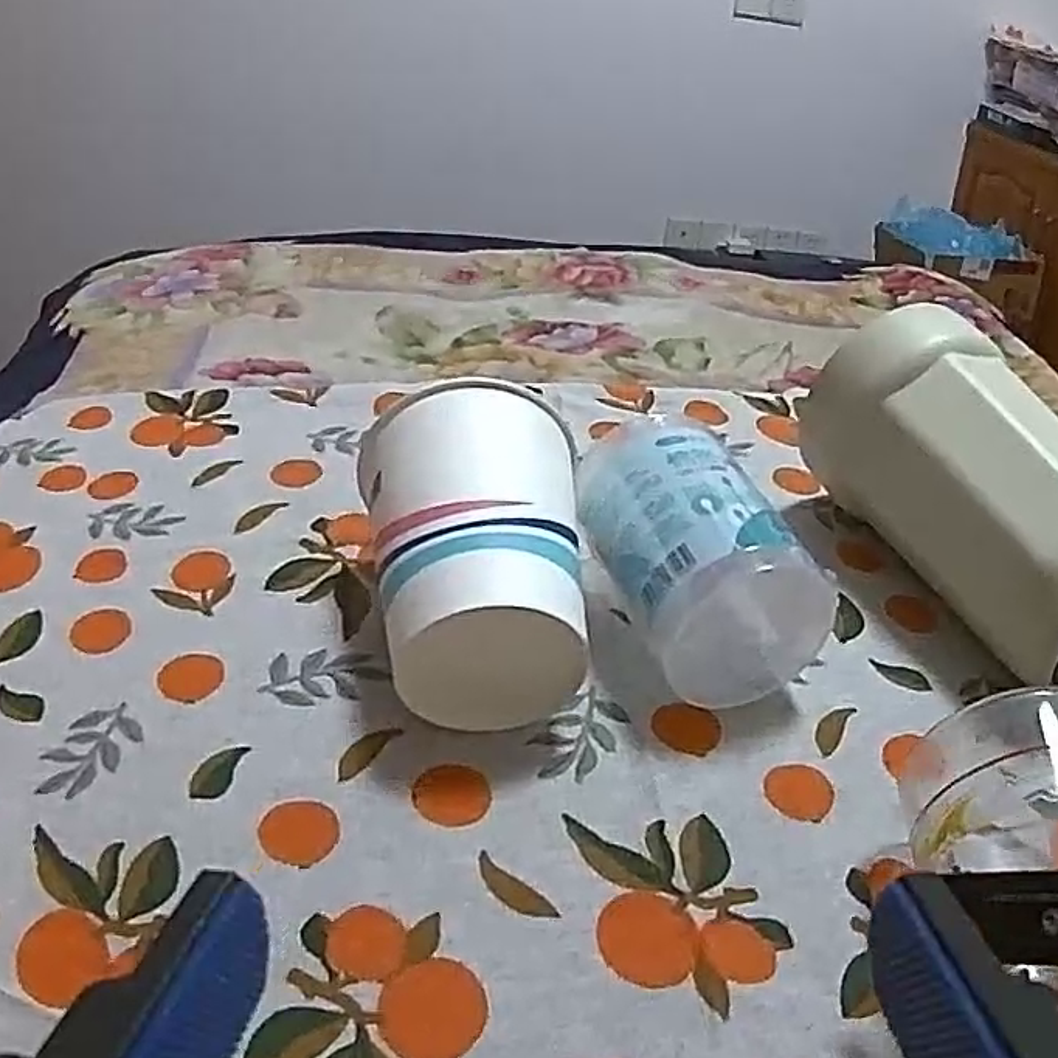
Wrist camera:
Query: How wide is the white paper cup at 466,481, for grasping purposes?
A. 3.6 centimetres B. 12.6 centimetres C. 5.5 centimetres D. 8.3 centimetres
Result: C
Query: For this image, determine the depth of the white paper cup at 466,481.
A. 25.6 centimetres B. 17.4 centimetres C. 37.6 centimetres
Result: A
